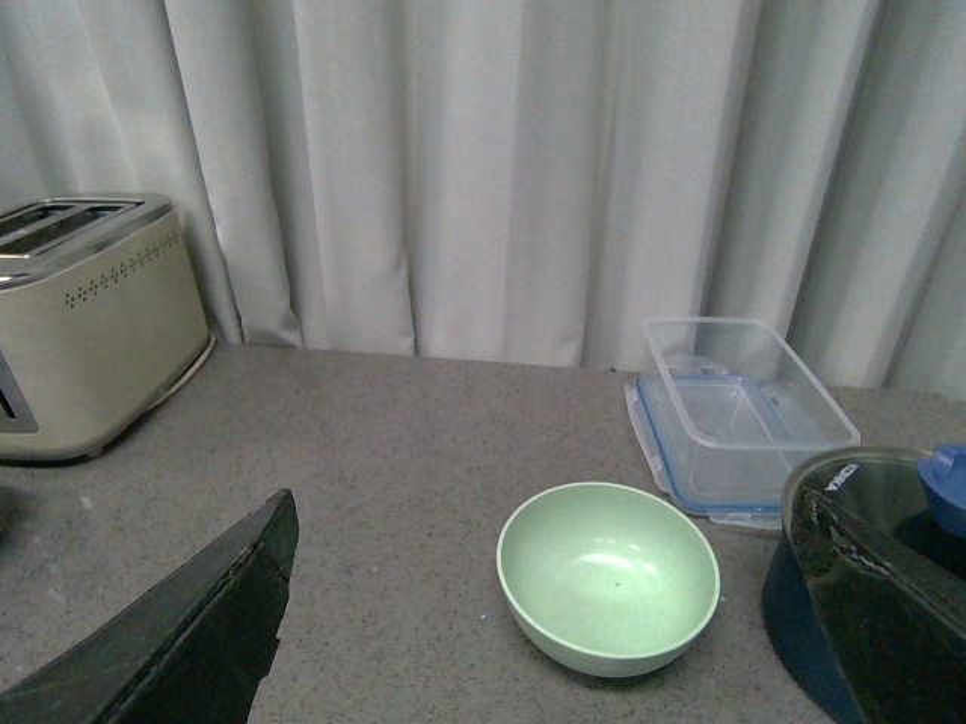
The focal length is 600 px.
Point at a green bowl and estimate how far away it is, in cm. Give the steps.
Pixel: (609, 573)
Edge pixels: (530, 499), (681, 651)
Apparent span = sqrt((681 - 530)^2 + (651 - 499)^2) = 214 px
True span: about 13.5 cm
Depth = focal length * true span / apparent span = 600 * 13.5 / 214 = 37.9 cm
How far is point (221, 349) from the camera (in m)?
0.74
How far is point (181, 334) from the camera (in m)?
0.66
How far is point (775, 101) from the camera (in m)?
0.55
